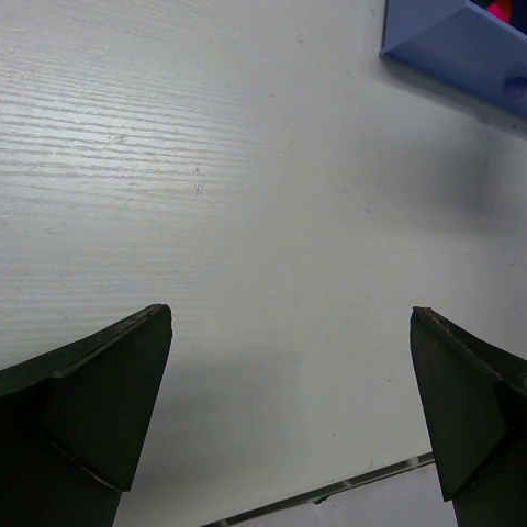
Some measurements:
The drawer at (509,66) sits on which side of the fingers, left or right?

right

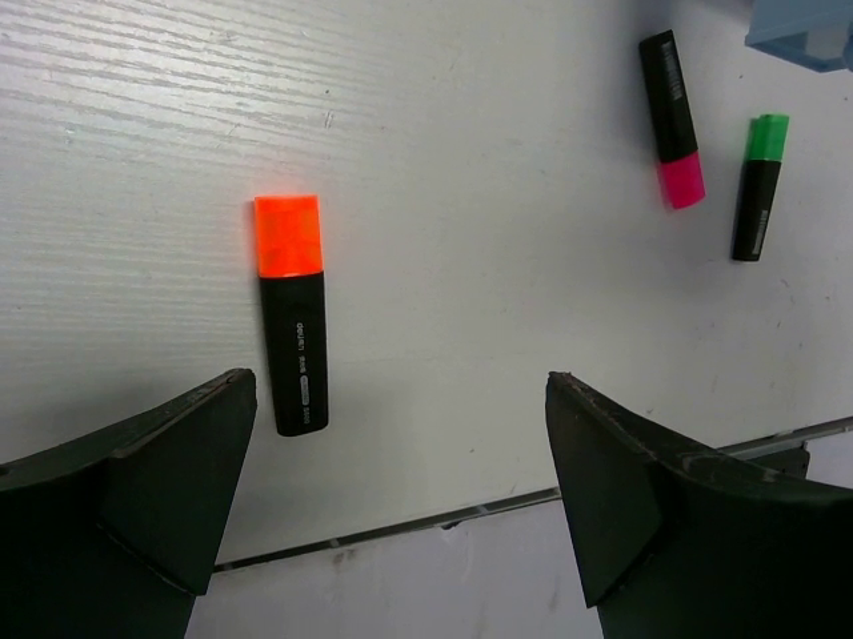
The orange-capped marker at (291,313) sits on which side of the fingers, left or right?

left

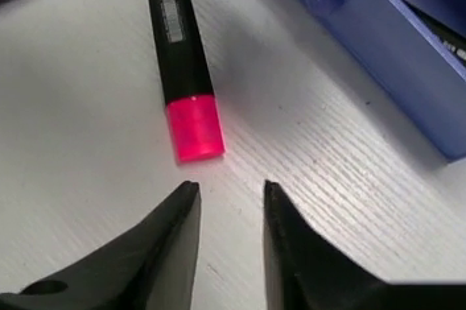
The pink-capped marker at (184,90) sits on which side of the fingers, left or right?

left

